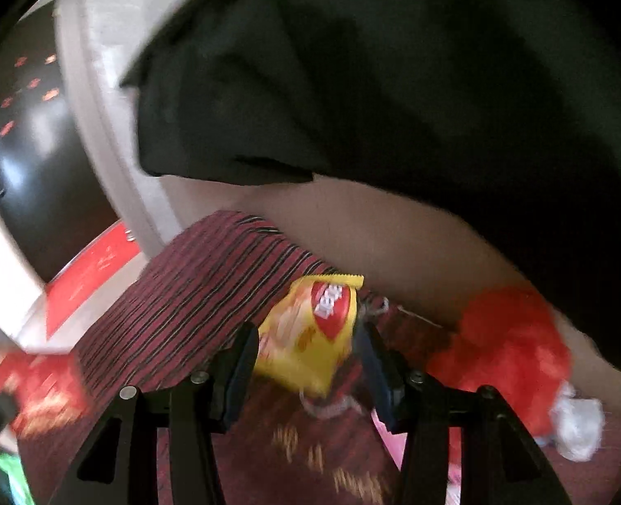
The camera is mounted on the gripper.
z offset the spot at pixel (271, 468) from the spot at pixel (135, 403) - 65 mm
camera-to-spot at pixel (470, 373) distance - 97 mm
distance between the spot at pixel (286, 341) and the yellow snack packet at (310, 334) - 17 mm
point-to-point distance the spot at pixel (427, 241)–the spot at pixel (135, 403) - 178 mm
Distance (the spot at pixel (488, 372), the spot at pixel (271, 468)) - 144 mm
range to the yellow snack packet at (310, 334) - 164 mm
